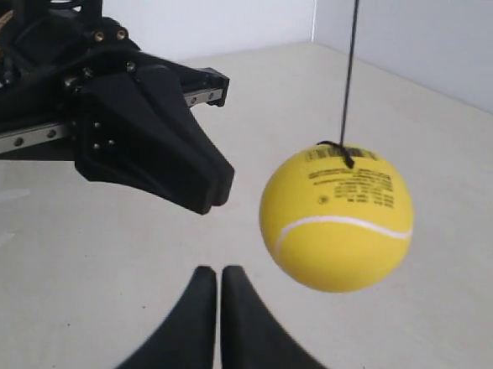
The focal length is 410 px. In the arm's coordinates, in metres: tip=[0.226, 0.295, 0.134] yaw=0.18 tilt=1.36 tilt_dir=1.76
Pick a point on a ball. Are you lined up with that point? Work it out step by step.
Ball: at (336, 221)
Going straight down, the gripper lands: below the image
Offset right in the image ≈ 0.033 m
Offset up in the image ≈ 0.010 m
Image right, in the arm's axes = (cos(yaw), sin(yaw)) = (cos(0.18), sin(0.18)) = (0.984, 0.179)
Image up, in the arm's axes = (-sin(yaw), cos(yaw)) = (-0.179, 0.984)
Move = offset right * image right + offset up * image up = 0.033 * (0.984, 0.179) + 0.010 * (-0.179, 0.984) = (0.031, 0.016) m
New position = tip + move = (0.226, 0.295) + (0.031, 0.016) = (0.257, 0.311) m
Length of the move = sqrt(0.031^2 + 0.016^2) = 0.035 m
Lined up (within 0.02 m)? 0.035 >= 0.02, so no
